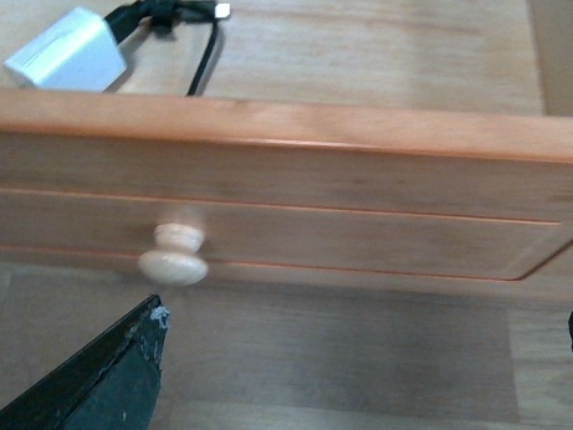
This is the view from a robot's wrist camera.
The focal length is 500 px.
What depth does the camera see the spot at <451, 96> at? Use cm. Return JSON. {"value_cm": 25.4}
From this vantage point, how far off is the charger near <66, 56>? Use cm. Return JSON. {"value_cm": 23.9}
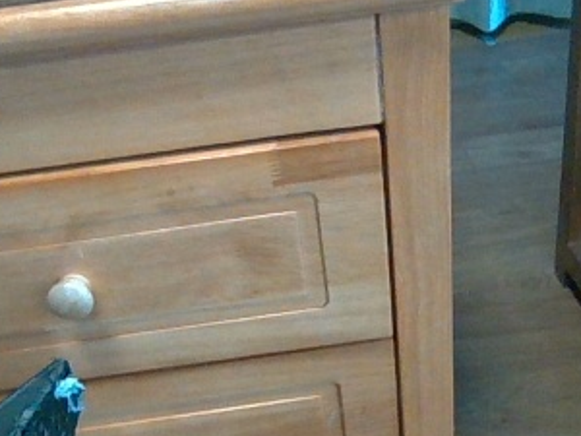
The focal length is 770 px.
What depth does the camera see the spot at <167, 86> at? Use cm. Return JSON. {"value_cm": 39.4}
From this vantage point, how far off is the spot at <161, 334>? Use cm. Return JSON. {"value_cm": 47.7}
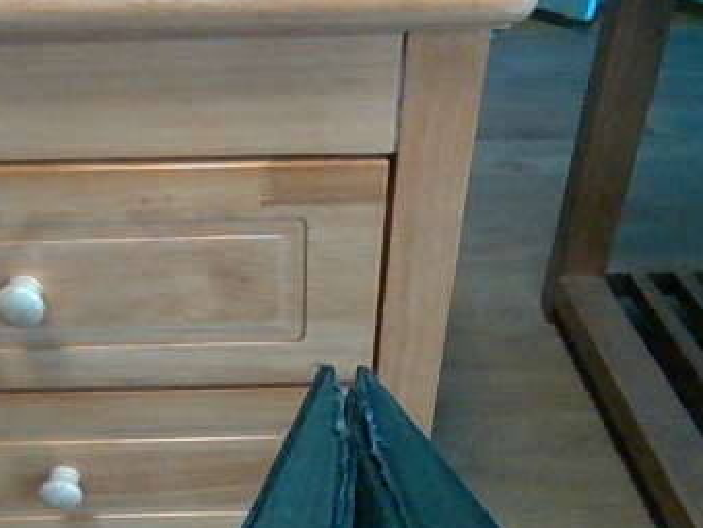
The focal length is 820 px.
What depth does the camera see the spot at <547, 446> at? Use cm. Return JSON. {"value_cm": 78.2}
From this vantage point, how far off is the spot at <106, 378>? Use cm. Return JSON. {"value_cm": 45.3}
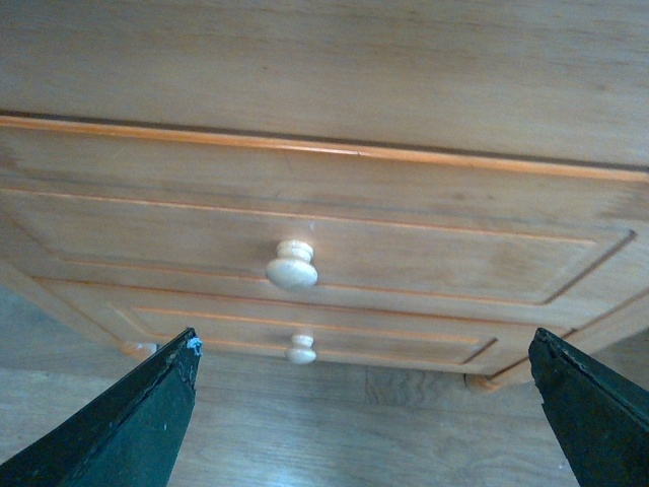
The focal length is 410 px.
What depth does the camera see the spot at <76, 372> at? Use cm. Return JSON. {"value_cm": 49.1}
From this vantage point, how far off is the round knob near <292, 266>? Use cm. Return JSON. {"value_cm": 18.5}
